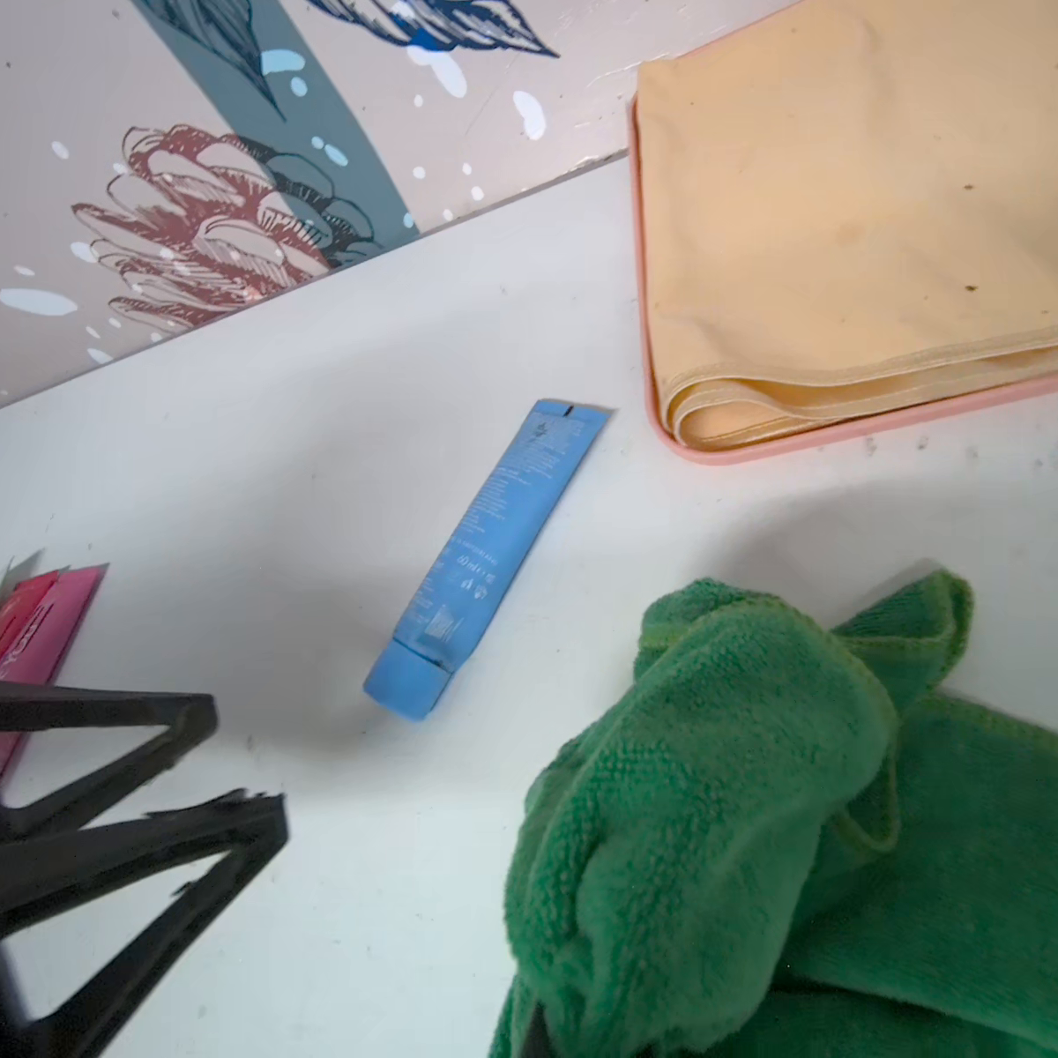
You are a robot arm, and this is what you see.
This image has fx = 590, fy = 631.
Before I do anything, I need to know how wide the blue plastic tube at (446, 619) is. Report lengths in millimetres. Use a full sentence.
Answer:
From the image, the width of the blue plastic tube at (446, 619) is estimated at 32 millimetres.
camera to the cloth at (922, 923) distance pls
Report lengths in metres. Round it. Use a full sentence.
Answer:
The cloth at (922, 923) has a depth from the camera of 0.15 metres.
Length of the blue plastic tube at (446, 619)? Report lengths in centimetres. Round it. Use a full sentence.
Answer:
The real-world length of the blue plastic tube at (446, 619) comes to approximately 15 centimetres.
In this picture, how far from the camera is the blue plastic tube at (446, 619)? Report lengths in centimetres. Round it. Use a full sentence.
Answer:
The z-distance from the camera to the blue plastic tube at (446, 619) is 24 centimetres.
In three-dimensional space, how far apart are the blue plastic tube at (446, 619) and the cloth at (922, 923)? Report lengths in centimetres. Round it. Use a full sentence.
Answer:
From the blue plastic tube at (446, 619) to the cloth at (922, 923) it is 18 centimetres.
